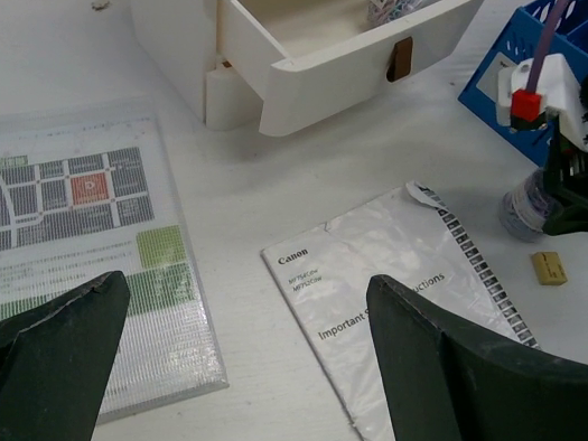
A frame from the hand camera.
If the aim is to nudge the white booklet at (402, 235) so it ends up further from the eraser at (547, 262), should the gripper contact the white booklet on its left or right side from the camera's perspective? right
If the robot shifts sideways to the camera's right, does it go toward or away from the white booklet? toward
Suppose the left side of the image were blacked out. Would the eraser be hidden? no
